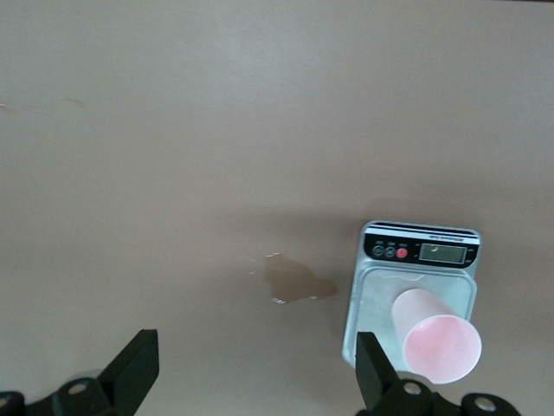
The actual distance between the spot at pixel (415, 389) and the wet-looking stain at (294, 284) is close to 35.3 cm.
Comparing the wet-looking stain at (294, 284) with the spot at pixel (370, 87), the nearer to the camera is the spot at pixel (370, 87).
Between the spot at pixel (153, 318) and the spot at pixel (415, 389), the one that comes first in depth is the spot at pixel (415, 389).
The spot at pixel (501, 84) appears at a camera distance of 38.0 cm.
The estimated depth of the spot at pixel (344, 388) from the camera is 48.6 cm.
The depth at the spot at pixel (97, 192) is 43.3 cm.
The camera sees the spot at pixel (75, 210) at a depth of 44.0 cm.
